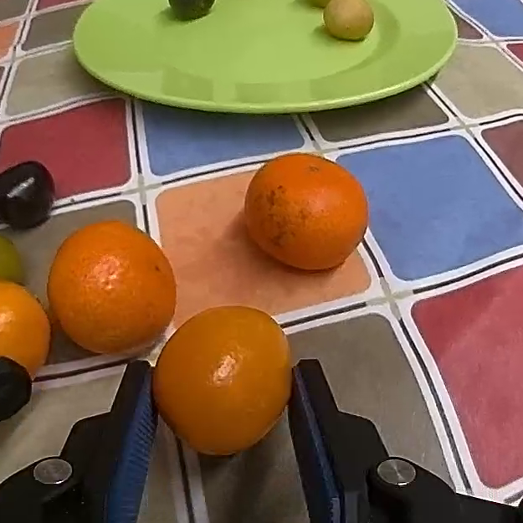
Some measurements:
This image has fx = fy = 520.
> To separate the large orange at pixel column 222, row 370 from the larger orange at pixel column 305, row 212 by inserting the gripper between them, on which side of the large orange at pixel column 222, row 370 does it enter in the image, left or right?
right
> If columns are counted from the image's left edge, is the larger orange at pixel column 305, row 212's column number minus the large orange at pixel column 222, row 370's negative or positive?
positive
